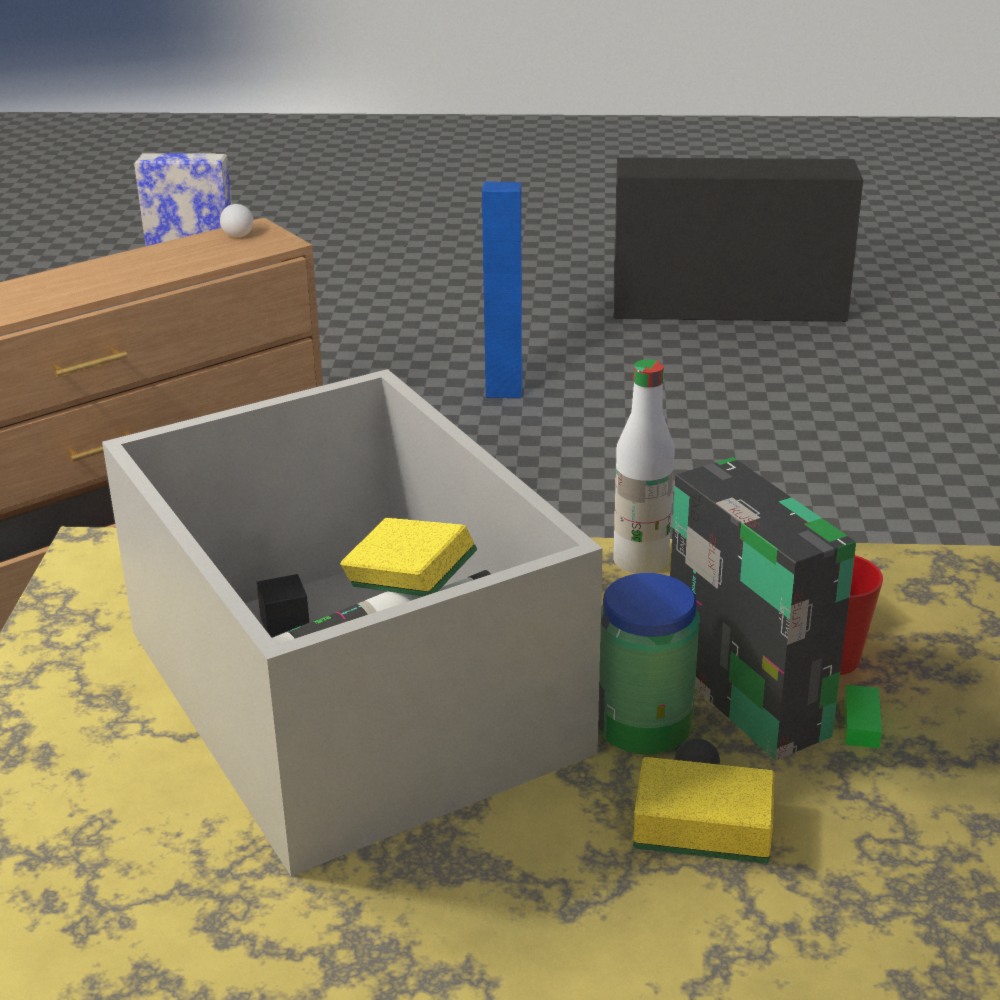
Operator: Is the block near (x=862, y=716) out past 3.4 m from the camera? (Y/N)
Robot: N
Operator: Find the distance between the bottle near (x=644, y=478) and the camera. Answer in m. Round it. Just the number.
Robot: 1.6
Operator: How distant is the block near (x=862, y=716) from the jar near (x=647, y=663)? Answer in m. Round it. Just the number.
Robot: 0.2
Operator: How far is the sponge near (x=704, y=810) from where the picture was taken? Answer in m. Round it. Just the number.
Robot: 1.3
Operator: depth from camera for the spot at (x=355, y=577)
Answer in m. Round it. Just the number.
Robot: 1.4
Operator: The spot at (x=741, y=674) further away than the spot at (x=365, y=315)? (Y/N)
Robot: N
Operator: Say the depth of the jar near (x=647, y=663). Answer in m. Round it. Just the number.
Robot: 1.3
